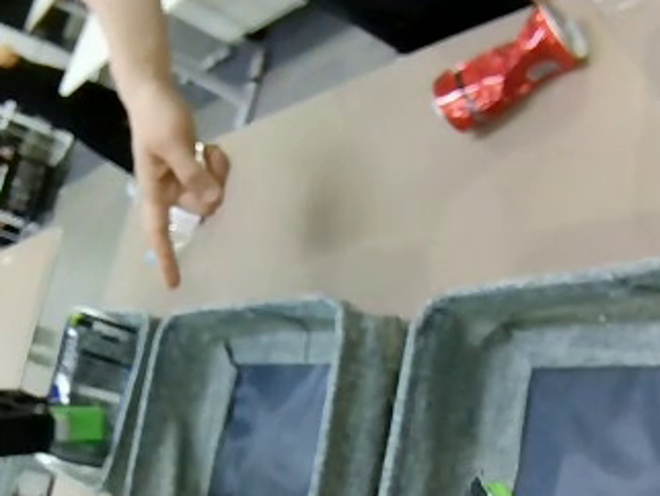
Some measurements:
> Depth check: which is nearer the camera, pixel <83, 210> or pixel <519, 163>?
pixel <519, 163>
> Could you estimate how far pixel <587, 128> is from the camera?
roughly 53.1 cm
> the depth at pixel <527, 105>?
roughly 58.7 cm
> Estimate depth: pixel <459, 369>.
roughly 48.9 cm
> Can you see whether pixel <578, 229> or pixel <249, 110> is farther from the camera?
pixel <249, 110>
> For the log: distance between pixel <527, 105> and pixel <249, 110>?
roughly 259.0 cm
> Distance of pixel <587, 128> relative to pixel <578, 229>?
roughly 8.0 cm
